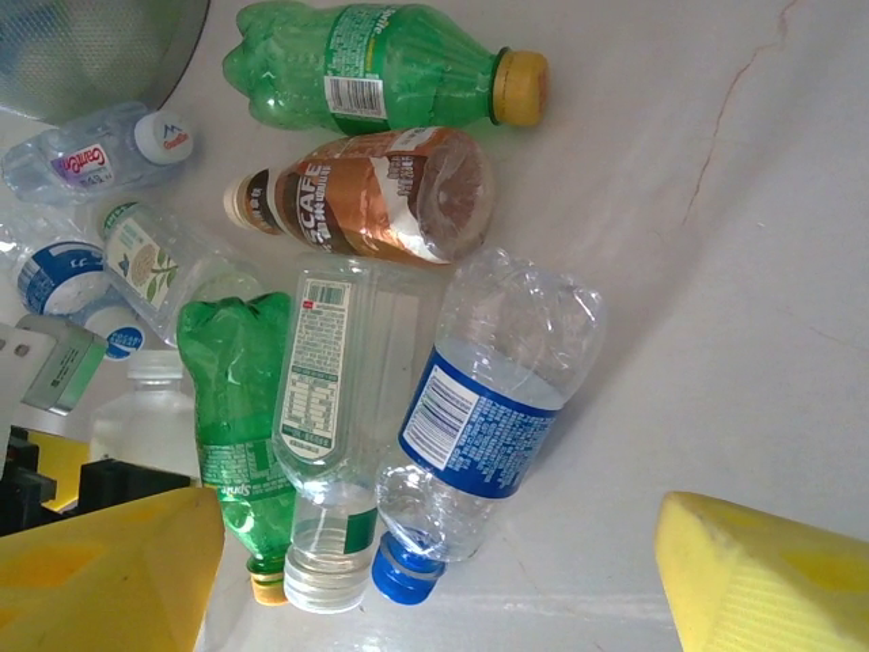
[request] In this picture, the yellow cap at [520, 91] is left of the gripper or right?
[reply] Right
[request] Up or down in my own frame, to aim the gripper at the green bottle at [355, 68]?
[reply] Up
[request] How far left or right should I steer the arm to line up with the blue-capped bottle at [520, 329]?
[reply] 1.2 inches right
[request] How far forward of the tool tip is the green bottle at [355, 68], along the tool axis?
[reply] About 7.5 inches
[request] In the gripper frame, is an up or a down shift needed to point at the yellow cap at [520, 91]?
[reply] Up
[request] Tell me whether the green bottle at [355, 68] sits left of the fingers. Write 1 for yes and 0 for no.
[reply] 1
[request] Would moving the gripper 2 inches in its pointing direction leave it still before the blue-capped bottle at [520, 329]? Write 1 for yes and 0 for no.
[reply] 1
